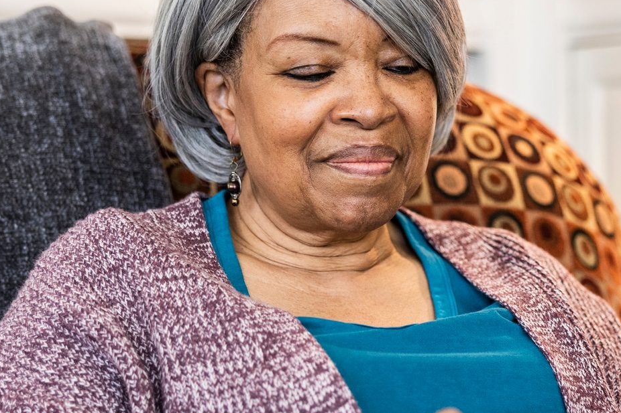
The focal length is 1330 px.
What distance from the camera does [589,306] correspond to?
130cm

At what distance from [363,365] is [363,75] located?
0.26m

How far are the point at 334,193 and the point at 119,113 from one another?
0.28 m

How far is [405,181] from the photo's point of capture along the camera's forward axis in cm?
124

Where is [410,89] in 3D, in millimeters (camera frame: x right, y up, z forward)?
(92, 108, 1222)

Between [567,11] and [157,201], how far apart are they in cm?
120

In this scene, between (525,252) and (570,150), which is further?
(570,150)

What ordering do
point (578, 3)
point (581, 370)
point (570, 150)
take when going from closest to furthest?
point (581, 370)
point (570, 150)
point (578, 3)

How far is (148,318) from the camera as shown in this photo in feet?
3.60

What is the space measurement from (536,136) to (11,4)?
2.65 feet

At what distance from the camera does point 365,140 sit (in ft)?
3.90

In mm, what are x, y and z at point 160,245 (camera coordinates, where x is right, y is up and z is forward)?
(-128, -34, 1158)

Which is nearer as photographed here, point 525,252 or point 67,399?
point 67,399

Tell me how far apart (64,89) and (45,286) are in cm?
30

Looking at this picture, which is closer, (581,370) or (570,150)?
(581,370)

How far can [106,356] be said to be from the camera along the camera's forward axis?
41.7 inches

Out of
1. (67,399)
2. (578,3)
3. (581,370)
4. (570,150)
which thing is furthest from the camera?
(578,3)

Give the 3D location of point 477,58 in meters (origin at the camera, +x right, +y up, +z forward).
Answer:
(0.29, 0.26, 2.35)

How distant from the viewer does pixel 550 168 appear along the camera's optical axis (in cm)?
156

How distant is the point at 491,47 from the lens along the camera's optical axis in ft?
7.63

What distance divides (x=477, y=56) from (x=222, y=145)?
3.61ft

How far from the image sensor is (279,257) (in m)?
1.26

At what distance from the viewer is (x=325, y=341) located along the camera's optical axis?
45.2 inches
